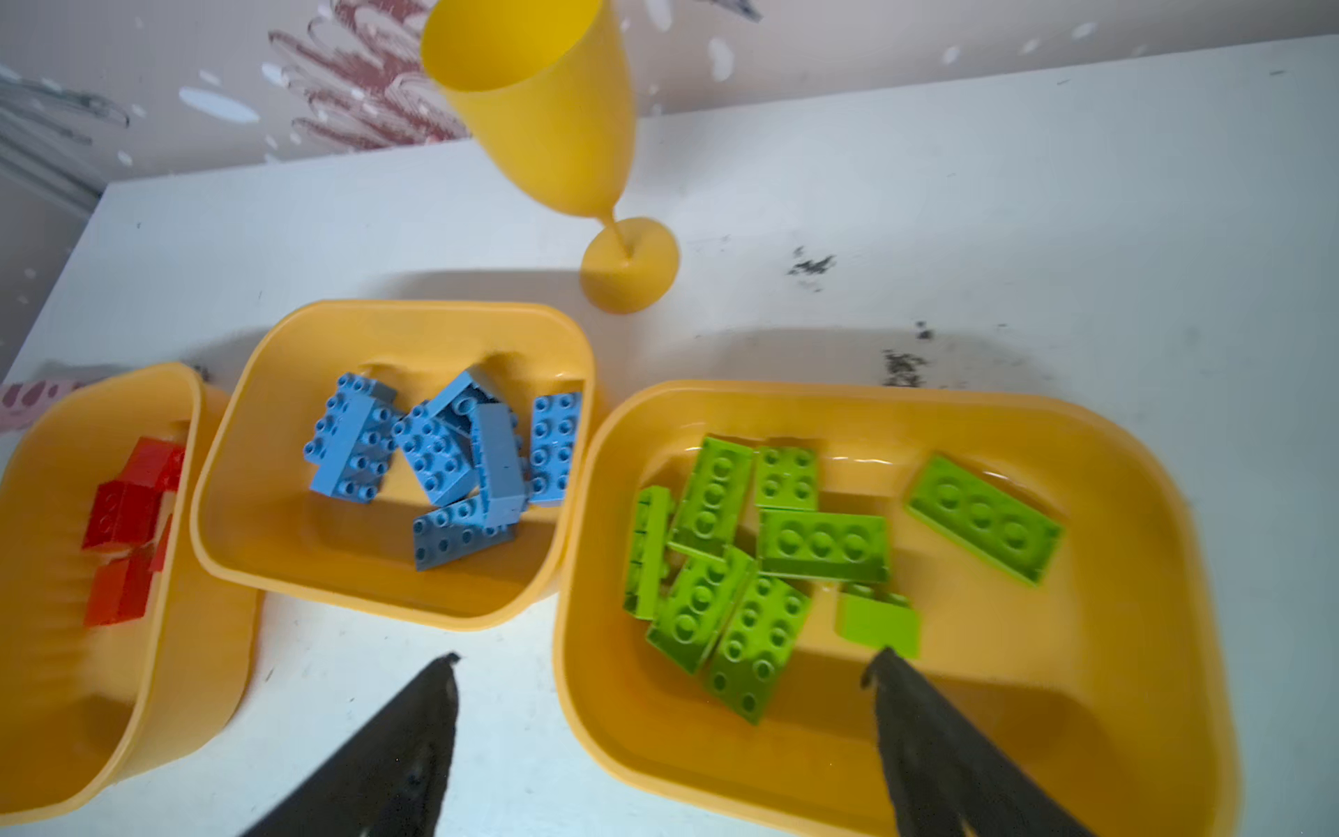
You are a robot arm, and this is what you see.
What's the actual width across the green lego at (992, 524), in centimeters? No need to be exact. approximately 3 cm
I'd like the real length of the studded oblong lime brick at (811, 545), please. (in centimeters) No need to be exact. approximately 7 cm
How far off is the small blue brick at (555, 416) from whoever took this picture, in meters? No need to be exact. approximately 0.29 m
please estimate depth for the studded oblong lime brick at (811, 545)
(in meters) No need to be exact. approximately 0.24 m
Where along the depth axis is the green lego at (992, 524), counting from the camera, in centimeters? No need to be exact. approximately 23 cm
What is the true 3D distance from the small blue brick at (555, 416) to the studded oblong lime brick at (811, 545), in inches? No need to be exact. approximately 6 in
